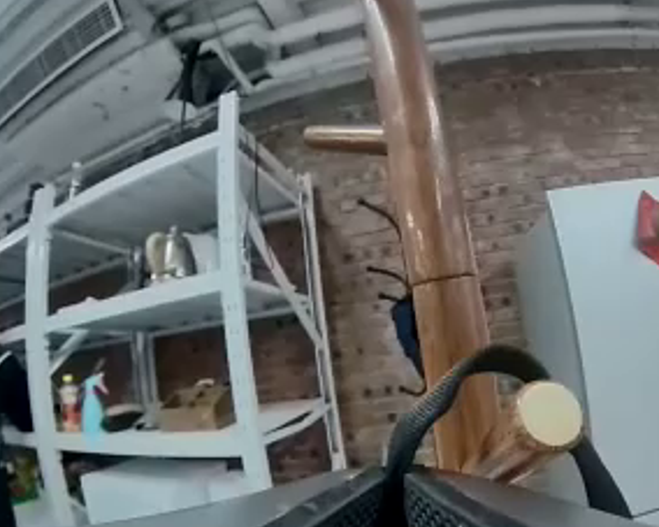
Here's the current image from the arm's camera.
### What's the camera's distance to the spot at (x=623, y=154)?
1.24 m

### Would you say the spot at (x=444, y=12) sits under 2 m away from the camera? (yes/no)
Yes

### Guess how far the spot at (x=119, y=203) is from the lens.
1.26 m

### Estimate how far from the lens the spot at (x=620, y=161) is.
1.24 m

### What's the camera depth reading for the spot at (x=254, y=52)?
1.63 m

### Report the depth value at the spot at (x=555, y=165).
1.33 m

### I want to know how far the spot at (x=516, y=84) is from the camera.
1.47 m

